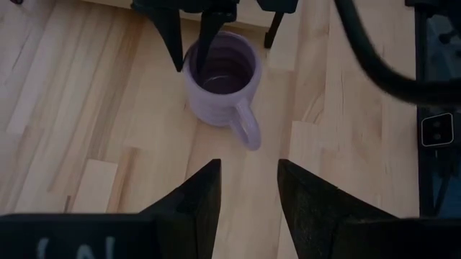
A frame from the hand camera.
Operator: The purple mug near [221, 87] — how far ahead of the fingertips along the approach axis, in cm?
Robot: 22.2cm
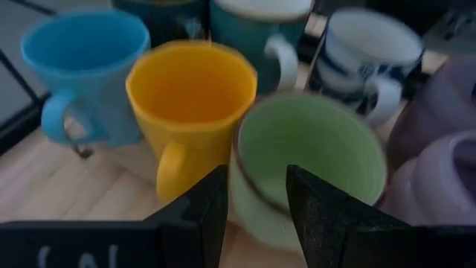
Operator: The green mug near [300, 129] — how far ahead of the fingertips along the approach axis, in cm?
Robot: 6.6cm
